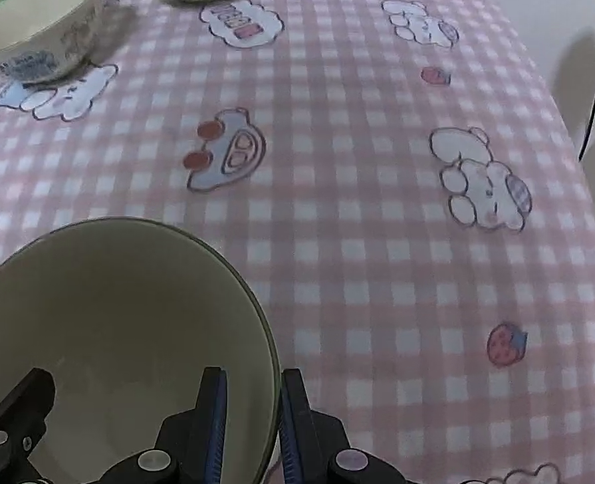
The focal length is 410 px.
Who is nearer to the camera, the spot at pixel <517, 187> or the spot at pixel <460, 367>?
=> the spot at pixel <460, 367>
Depth check: which is nearer the camera, the spot at pixel <306, 34> or the spot at pixel <540, 394>?
=> the spot at pixel <540, 394>
please estimate depth for the spot at pixel <373, 237>
=> 21.4 cm
